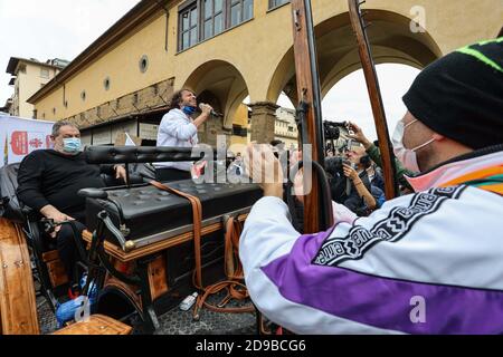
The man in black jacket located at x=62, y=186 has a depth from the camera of 251 cm.
